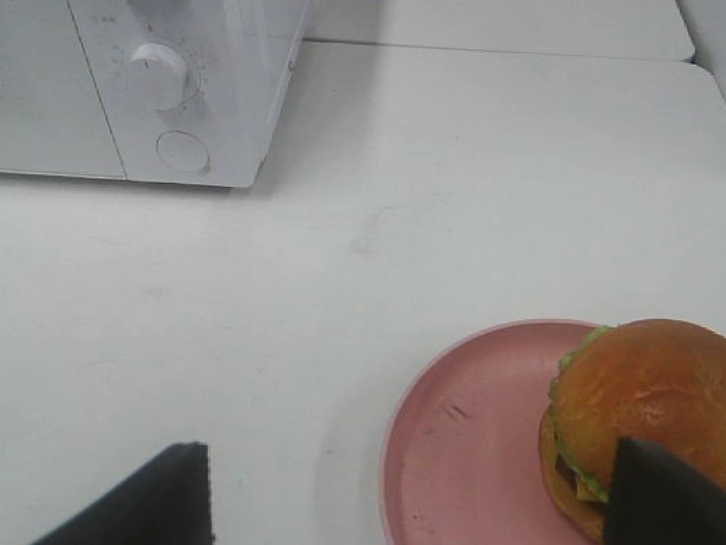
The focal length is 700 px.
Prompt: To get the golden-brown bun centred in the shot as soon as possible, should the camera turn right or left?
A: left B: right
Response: B: right

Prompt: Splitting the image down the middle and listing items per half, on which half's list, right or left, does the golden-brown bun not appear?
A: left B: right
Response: A: left

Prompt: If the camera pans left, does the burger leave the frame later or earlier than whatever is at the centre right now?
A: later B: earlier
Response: B: earlier

